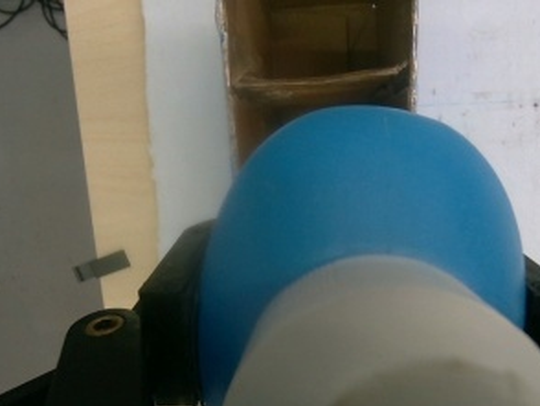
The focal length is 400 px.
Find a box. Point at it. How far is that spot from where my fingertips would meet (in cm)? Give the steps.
Where the fingertips would meet: at (328, 247), depth ≈ 11.4 cm
Box: at (318, 56), depth ≈ 37.1 cm
Ahead = object depth − fingertip depth = 37.1 − 11.4 = 25.7 cm
Right of the fingertips ≈ 1.3 cm
Down from the fingertips ≈ -16.1 cm
Straight-line distance = √(ahead² + right² + down²) = √(25.7² + 1.3² + (-16.1)²) = 30.4 cm
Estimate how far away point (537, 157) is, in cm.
37.5
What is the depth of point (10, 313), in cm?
118.5
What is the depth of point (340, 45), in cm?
36.8
